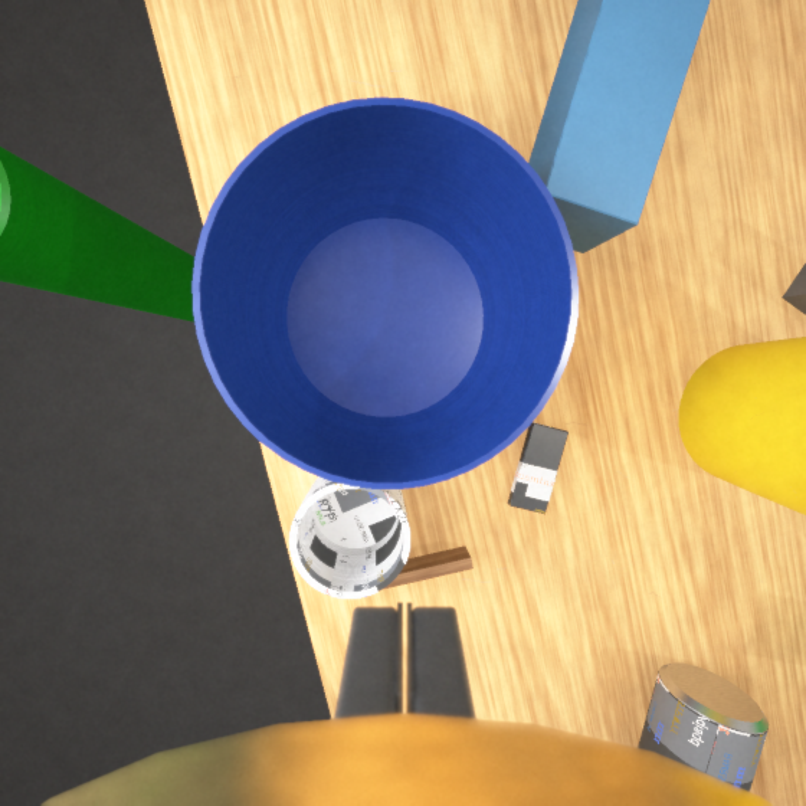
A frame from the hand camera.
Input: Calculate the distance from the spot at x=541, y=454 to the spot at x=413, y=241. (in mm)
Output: approximately 174 mm
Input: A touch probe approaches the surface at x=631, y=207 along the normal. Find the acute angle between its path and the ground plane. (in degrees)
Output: approximately 90 deg
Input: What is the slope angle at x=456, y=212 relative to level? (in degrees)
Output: approximately 69 deg
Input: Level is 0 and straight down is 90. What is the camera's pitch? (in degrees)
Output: approximately 84 deg
